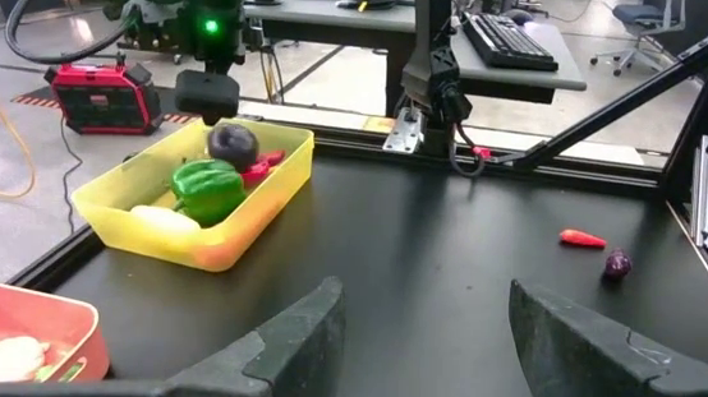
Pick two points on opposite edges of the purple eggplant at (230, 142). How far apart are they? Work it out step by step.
Physical size ≈ 7.0 cm
Opposite edges: (209, 131), (257, 157)
Apparent size = √((257 - 209)² + (157 - 131)²) = 55 px
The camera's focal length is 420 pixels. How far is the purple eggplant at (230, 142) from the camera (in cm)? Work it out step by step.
Depth = focal length · physical size / apparent size = 420 · 7.0 / 55 = 53.5 cm
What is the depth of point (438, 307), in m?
0.425
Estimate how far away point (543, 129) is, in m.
2.750
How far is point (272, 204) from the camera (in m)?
0.517
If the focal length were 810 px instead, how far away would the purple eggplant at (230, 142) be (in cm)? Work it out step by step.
Depth = focal length · physical size / apparent size = 810 · 7.0 / 55 = 103.1 cm
